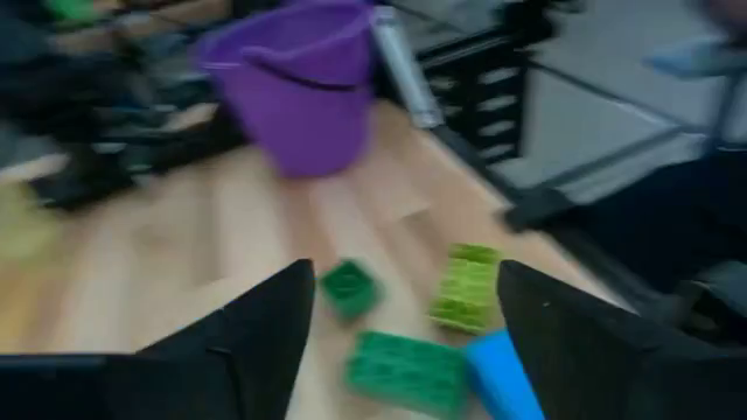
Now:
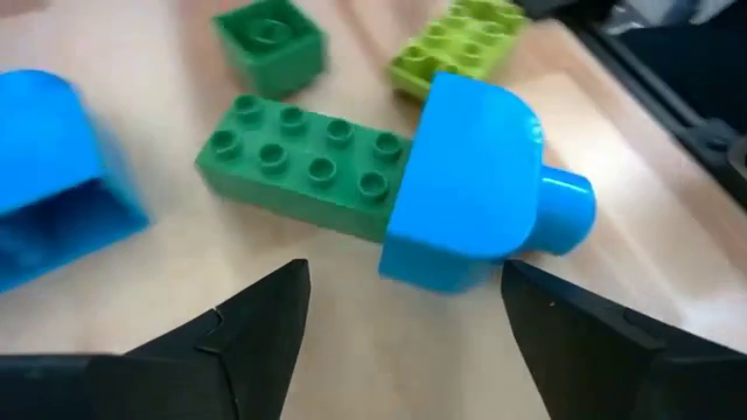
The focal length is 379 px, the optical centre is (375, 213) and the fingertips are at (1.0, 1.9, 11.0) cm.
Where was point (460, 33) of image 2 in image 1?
[464, 277]
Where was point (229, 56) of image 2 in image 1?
[326, 298]
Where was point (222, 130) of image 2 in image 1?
[357, 356]
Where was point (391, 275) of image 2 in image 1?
out of view
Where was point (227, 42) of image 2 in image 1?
[326, 293]
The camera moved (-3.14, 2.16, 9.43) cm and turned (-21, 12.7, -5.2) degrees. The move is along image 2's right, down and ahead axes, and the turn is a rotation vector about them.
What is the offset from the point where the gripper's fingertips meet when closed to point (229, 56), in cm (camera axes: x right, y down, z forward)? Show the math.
In image 1: (326, 298)
Lens distortion: small
With the camera's turn undone = (326, 298) rotated by (21, -12.7, 5.2) degrees = (235, 149)
Disparity in y = 149 - 56 = 93 px
Pixels from centre = 149 - 213 = -64 px
Depth = (focal length * move down - pixels from centre * move ahead) / disparity = (379 * 2.16 - (-64) * 9.43) / 93 = (818.64 - (-603.52)) / 93 = 1422.16 / 93 = 15.3 cm
Right of the camera = (x - centre x) * depth / focal length = (229 - 375) * 15.3 / 379 = -5.9 cm
Down from the camera = (y - centre y) * depth / focal length = (56 - 213) * 15.3 / 379 = -6.3 cm
From the fingertips = (right, down, depth) - fingertips = (-5.9, -6.3, 15.3) - (1.0, 1.9, 11.0) = (-6.9, -8.2, 4.3) cm
Between the fingers? no
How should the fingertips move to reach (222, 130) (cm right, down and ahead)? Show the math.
In image 1: (357, 356)
Lens distortion: small
With the camera's turn undone = (357, 356) rotated by (21, -12.7, 5.2) degrees = (267, 207)
Disparity in y = 207 - 130 = 77 px
Pixels from centre = 207 - 213 = -6 px
Depth = (focal length * move down - pixels from centre * move ahead) / disparity = (379 * 2.16 - (-6) * 9.43) / 77 = (818.64 - (-56.58)) / 77 = 875.22 / 77 = 11.4 cm
Right of the camera = (x - centre x) * depth / focal length = (222 - 375) * 11.4 / 379 = -4.6 cm
Down from the camera = (y - centre y) * depth / focal length = (130 - 213) * 11.4 / 379 = -2.5 cm
From the fingertips = (right, down, depth) - fingertips = (-4.6, -2.5, 11.4) - (1.0, 1.9, 11.0) = (-5.6, -4.4, 0.4) cm
Between the fingers? no
